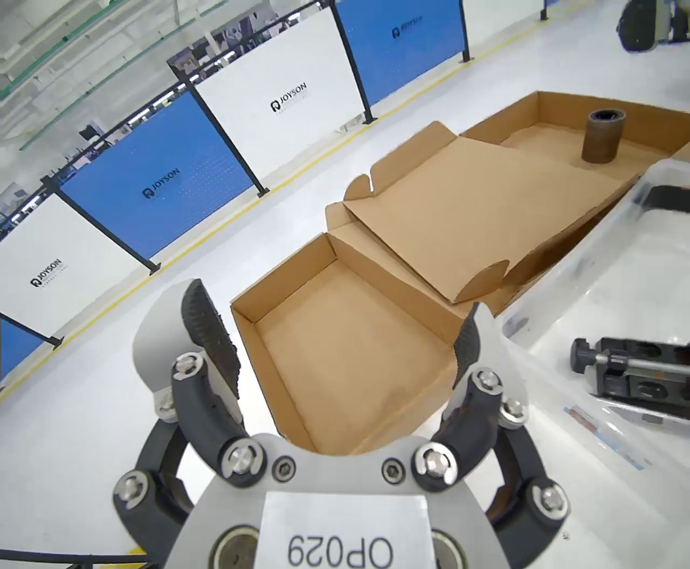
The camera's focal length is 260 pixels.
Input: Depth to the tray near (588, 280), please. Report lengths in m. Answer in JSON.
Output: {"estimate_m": 0.277}
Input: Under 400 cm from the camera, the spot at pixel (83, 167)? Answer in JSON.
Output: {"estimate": true}
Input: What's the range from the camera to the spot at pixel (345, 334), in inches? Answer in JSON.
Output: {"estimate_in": 15.1}
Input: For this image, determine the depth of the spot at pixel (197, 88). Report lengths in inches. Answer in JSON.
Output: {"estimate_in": 77.8}
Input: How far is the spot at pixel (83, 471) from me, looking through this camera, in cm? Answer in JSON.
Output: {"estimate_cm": 129.6}
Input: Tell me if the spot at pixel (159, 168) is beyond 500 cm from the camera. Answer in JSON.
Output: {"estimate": false}
